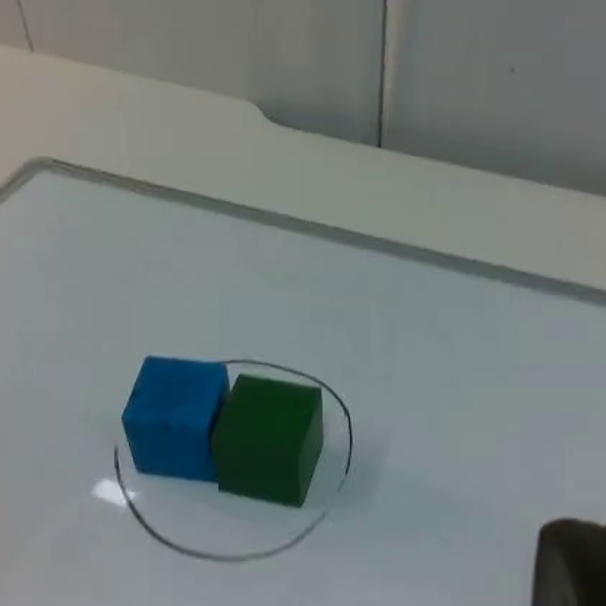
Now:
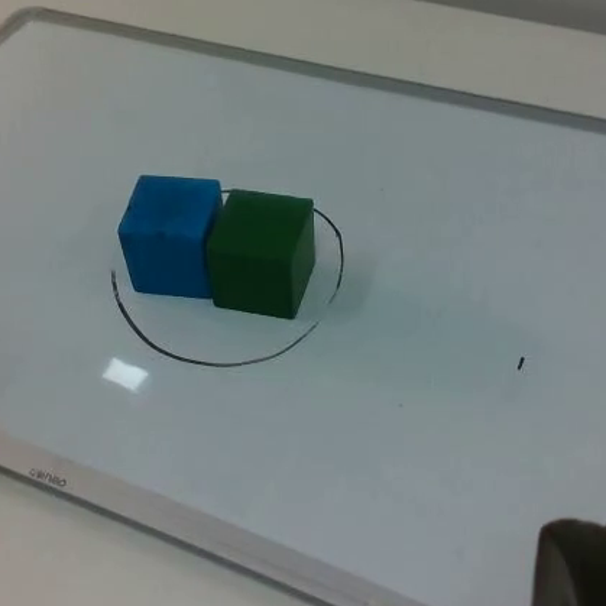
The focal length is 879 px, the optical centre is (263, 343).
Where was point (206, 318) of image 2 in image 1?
[210, 505]
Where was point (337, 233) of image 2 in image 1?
[346, 412]
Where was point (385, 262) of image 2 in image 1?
[393, 445]
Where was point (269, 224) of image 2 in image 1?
[276, 414]
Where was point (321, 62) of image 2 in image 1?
[328, 223]
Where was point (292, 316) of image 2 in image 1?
[299, 504]
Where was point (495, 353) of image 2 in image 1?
[508, 554]
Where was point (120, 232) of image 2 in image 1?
[124, 418]
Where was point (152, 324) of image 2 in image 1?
[155, 510]
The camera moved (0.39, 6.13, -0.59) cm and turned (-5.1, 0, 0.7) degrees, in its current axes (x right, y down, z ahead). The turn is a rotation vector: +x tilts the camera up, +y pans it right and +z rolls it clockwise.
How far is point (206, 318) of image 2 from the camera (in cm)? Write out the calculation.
Match in image 1: (210, 505)
Lens distortion: small
With the camera's turn undone = (210, 505) rotated by (5.1, 0, -0.7) degrees = (212, 426)
Parallax in y = 426 - 318 = 108 px
Pixels from centre = 426 - 343 = 83 px
Depth = (focal length * move down - pixels from centre * move ahead) / parallax = (879 * 6.13 - 83 * (-0.59)) / 108 = (5388.27 - (-48.97)) / 108 = 5437.24 / 108 = 50.3 cm
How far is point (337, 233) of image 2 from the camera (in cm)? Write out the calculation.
Match in image 1: (346, 412)
Lens distortion: small
With the camera's turn undone = (346, 412) rotated by (5.1, 0, -0.7) degrees = (346, 333)
Parallax in y = 333 - 233 = 100 px
Pixels from centre = 333 - 343 = -10 px
Depth = (focal length * move down - pixels from centre * move ahead) / parallax = (879 * 6.13 - (-10) * (-0.59)) / 100 = (5388.27 - 5.9) / 100 = 5382.37 / 100 = 53.8 cm
